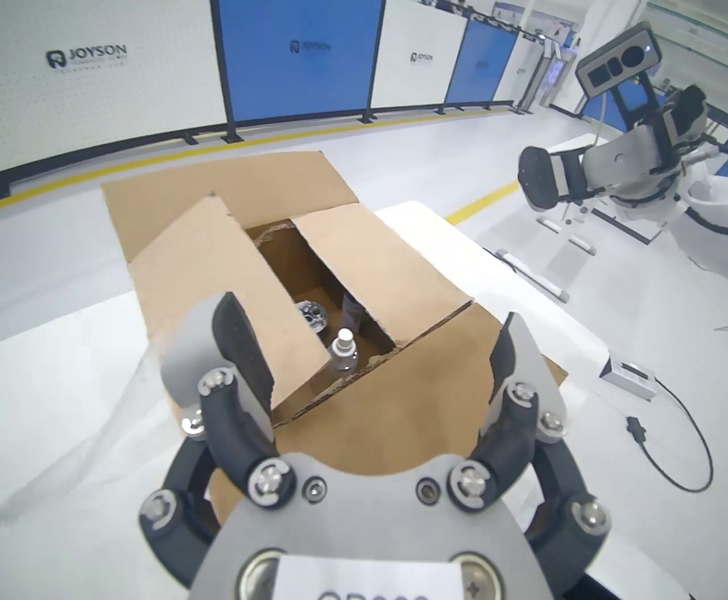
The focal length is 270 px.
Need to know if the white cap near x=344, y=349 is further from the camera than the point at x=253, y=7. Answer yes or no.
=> no
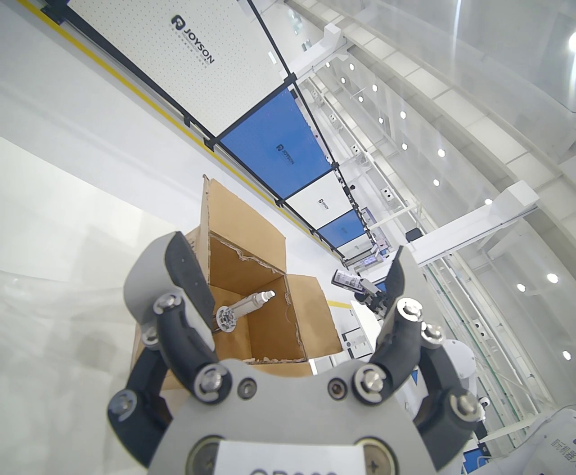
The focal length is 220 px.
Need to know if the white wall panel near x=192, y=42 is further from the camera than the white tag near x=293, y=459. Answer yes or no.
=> yes
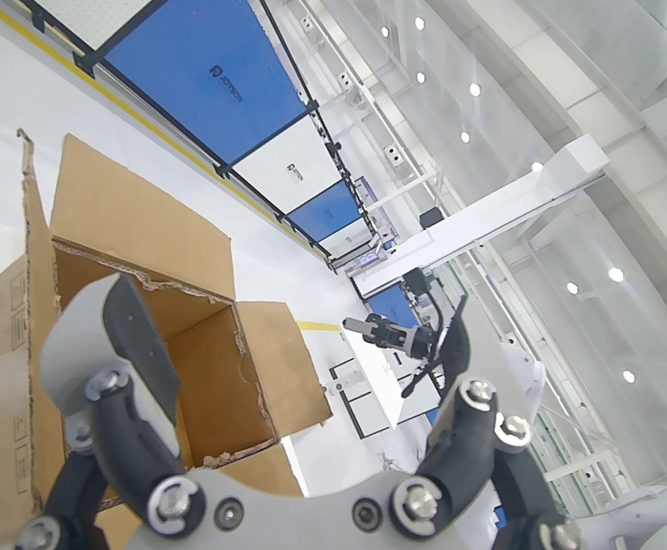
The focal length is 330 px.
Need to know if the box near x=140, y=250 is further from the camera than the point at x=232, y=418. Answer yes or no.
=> no
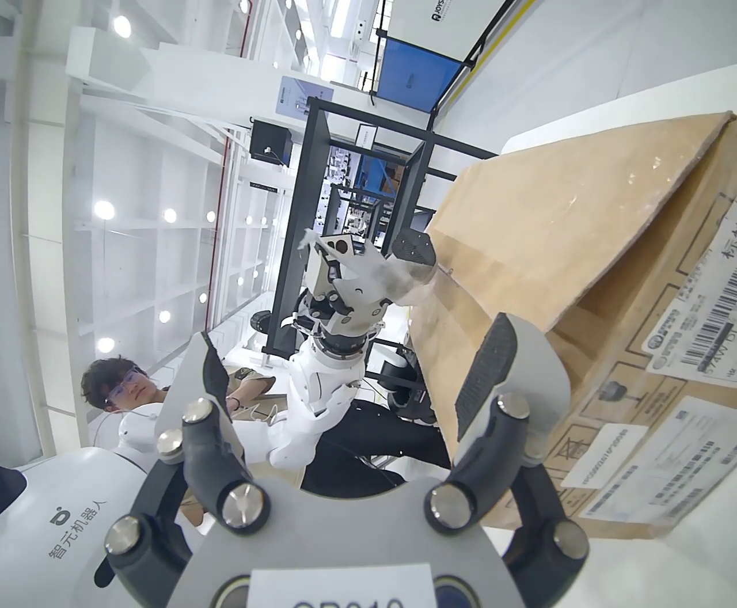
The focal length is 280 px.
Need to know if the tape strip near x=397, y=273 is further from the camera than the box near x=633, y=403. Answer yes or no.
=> yes
